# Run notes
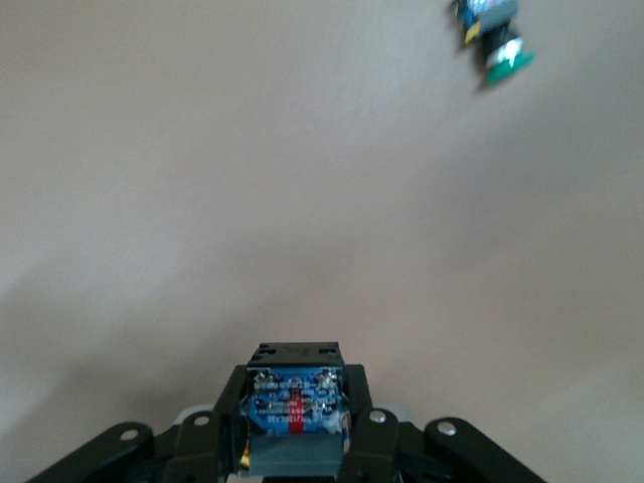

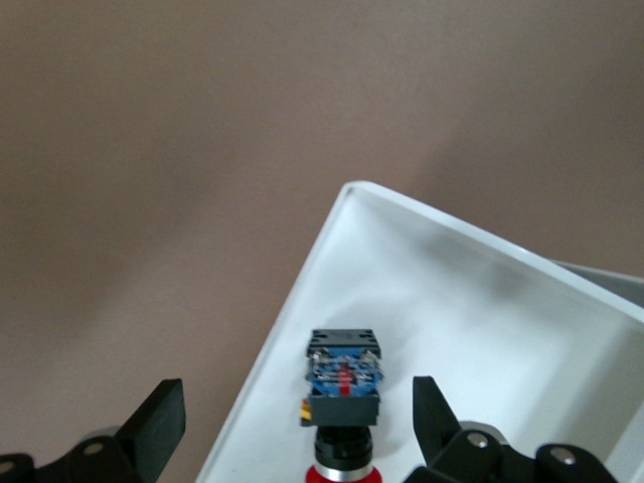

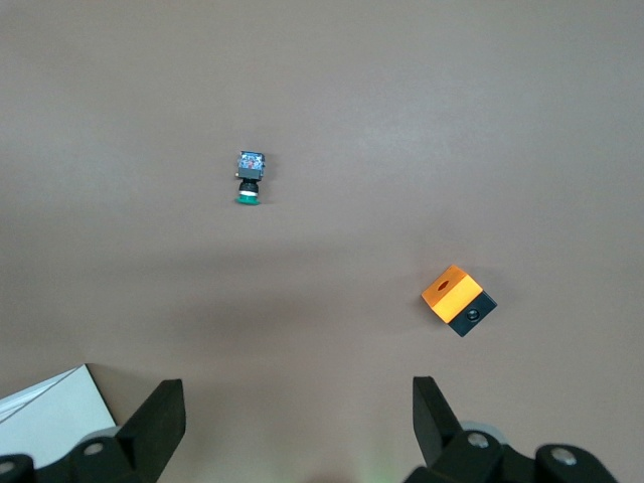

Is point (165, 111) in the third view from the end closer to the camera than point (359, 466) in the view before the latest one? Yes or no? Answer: no
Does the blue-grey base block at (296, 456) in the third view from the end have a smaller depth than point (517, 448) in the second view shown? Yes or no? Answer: yes
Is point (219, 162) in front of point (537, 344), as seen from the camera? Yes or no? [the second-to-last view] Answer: no
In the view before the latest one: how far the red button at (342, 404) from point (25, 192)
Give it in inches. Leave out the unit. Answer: 13.5
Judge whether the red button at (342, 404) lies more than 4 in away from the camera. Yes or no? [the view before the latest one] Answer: yes
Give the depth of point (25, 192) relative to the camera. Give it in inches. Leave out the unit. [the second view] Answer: 14.1
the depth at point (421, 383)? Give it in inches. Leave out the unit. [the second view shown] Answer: 5.6
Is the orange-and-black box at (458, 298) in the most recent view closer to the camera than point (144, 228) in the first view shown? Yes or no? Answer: no
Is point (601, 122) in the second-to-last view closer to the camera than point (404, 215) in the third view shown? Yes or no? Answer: yes
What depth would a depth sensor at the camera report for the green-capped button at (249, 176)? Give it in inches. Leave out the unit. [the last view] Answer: 23.3
